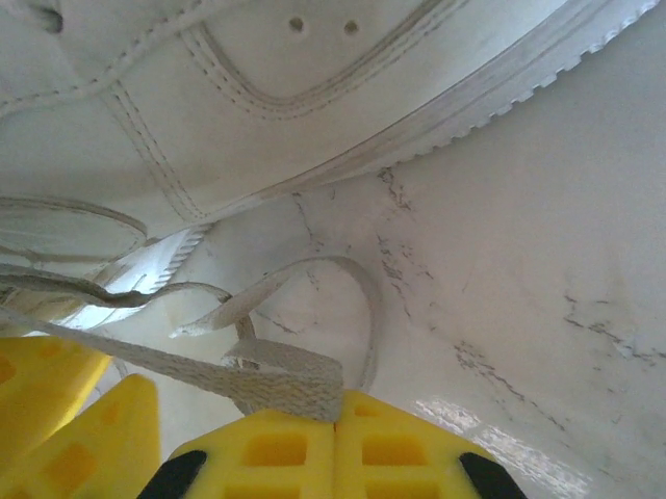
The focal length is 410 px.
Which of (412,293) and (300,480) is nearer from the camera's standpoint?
(300,480)

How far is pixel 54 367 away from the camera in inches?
4.75

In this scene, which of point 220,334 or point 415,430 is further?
point 220,334

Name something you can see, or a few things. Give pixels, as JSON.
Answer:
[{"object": "lace strand", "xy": [208, 369]}]

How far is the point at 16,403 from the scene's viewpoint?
0.358ft

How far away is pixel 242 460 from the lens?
0.212ft

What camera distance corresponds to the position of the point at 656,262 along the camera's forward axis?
0.268ft

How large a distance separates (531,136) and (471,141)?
1.3 cm

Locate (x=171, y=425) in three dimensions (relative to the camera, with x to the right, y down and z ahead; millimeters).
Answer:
(-75, 80, 188)

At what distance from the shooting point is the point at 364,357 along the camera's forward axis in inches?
4.87

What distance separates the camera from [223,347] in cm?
16.0

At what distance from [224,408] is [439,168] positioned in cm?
12.6

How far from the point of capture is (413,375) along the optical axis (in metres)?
0.116

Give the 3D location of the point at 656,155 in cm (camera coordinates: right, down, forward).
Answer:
(6.3, -1.9, 7.9)

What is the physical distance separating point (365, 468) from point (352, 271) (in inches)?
2.63

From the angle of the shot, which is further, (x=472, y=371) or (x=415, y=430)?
(x=472, y=371)

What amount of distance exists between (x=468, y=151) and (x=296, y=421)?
7.2 centimetres

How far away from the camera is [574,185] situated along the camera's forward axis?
88mm
